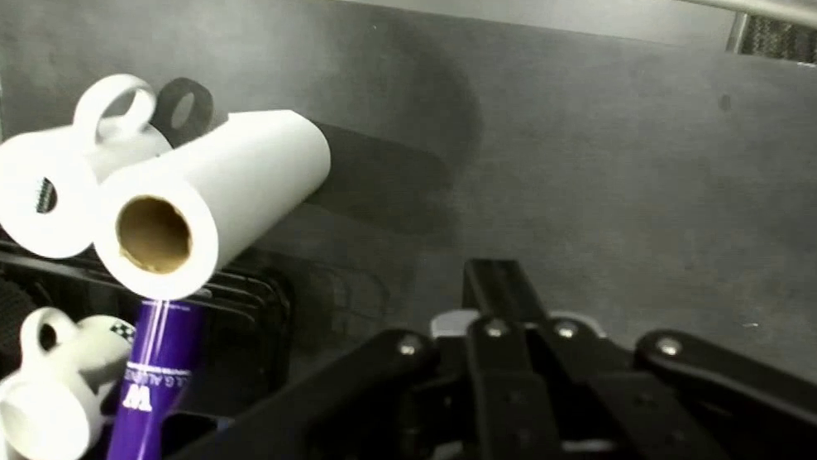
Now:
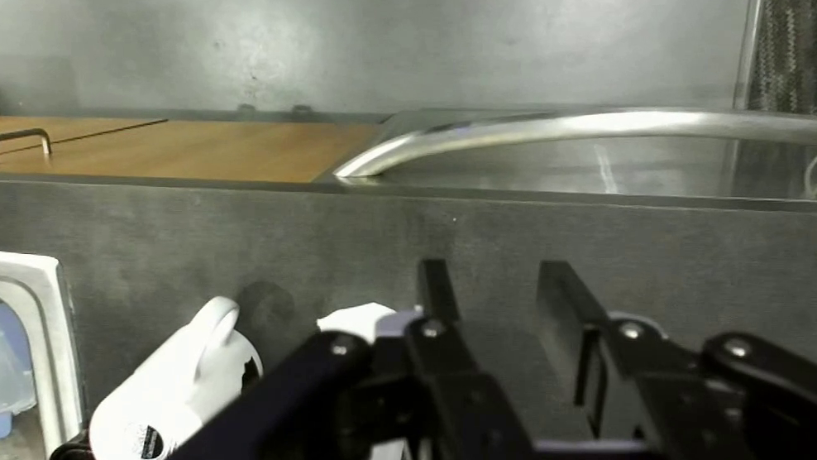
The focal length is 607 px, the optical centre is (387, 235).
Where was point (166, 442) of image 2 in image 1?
[60, 196]
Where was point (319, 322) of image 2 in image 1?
[231, 117]
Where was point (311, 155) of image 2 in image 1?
hidden
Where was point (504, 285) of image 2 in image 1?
[418, 103]
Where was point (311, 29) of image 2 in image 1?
out of view
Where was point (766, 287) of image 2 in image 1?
[671, 128]
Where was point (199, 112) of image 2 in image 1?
hidden
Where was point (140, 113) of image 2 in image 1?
out of view
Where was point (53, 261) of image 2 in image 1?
out of view
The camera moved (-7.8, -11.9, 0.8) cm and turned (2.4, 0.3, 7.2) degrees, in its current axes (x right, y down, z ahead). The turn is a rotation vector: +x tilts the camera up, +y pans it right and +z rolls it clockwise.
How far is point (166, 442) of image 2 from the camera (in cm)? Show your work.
In image 1: (60, 196)
Lens distortion: small
Without the rotation = (60, 196) rotated by (-2.4, -0.3, -7.2) degrees = (55, 263)
Disparity in y = 263 - 442 = -179 px
Pixels from centre = 263 - 235 = 28 px
Depth = (focal length * move down - pixels from centre * move ahead) / disparity = (607 * (-11.9) - 28 * 0.8) / (-179) = (-7223.3 - 22.4) / (-179) = -7245.7 / (-179) = 40.5 cm
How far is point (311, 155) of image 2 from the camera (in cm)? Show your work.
In image 1: hidden, so can't triangulate
Estimated depth ~ 78.7 cm
